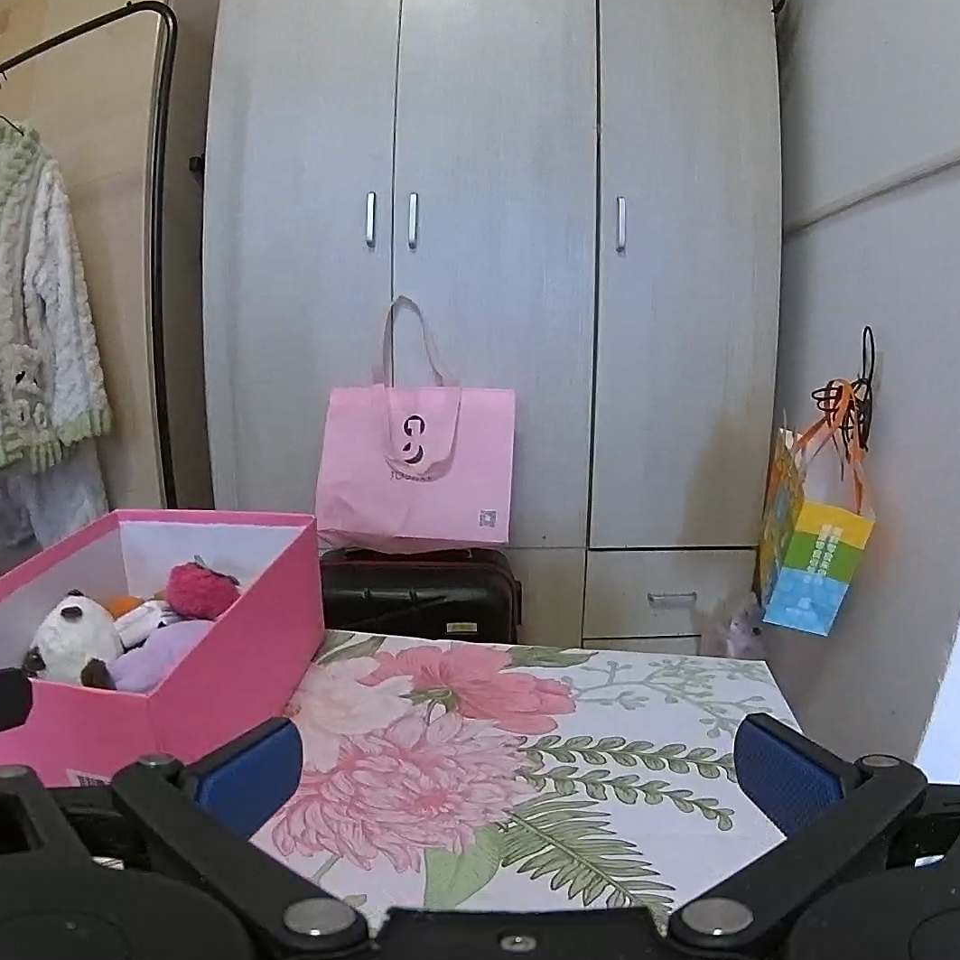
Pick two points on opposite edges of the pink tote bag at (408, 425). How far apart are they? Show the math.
Real size ≈ 31.0 cm
Edges: (326, 419), (513, 433)
Apparent size = √((513 - 326)² + (433 - 419)²) = 188 px
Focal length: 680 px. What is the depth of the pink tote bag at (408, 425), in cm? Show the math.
Distance = focal length × real size / apparent size = 680 × 31.0 / 188 = 112.1 cm
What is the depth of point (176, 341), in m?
1.22
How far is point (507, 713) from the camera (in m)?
0.47
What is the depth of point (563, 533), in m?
1.24
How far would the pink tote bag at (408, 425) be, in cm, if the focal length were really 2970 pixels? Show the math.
Distance = focal length × real size / apparent size = 2970 × 31.0 / 188 = 489.7 cm
